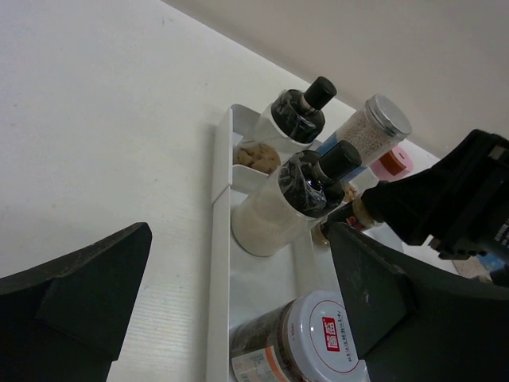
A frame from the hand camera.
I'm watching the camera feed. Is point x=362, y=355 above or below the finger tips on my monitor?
below
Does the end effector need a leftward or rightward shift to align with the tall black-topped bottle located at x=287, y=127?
right
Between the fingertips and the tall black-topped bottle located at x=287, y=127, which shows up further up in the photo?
the tall black-topped bottle located at x=287, y=127
